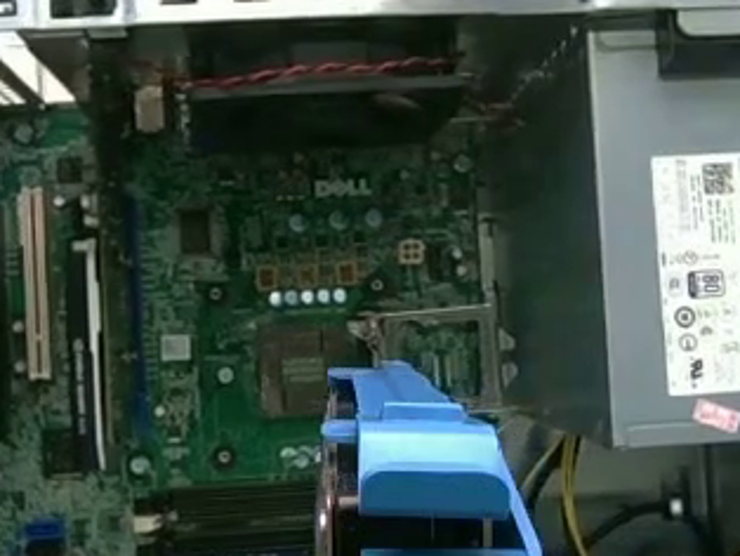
how far away is the motherboard at column 232, row 309 from the camera in this shot
(in millimeters)
Answer: 431
how far away is the grey power supply at column 701, row 286 from the camera in this shot
(in millimeters)
Answer: 306
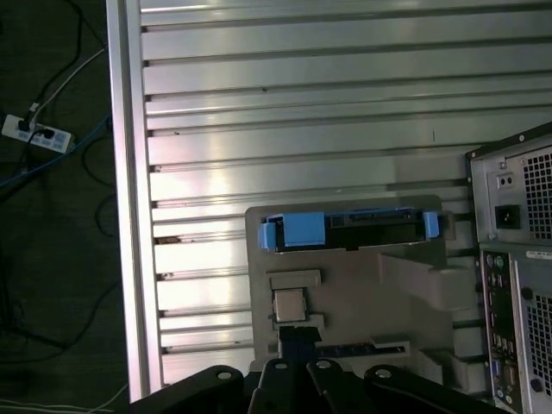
how far away is the disk at column 348, row 232 from the camera in this shot
(in millimeters)
Answer: 224
how far away is the surface at column 450, row 291 from the camera in this shot
(in millimeters)
Answer: 233
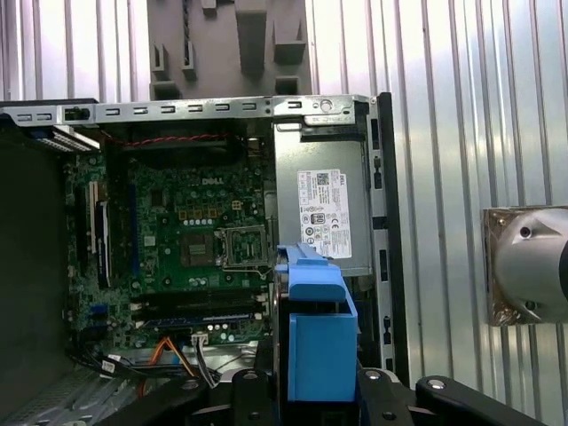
how far away is the surface at column 276, row 128 from the camera in this shot
(in millimeters)
Answer: 305
how far away is the disk at column 315, row 329 from the camera in this shot
(in millimeters)
Answer: 107
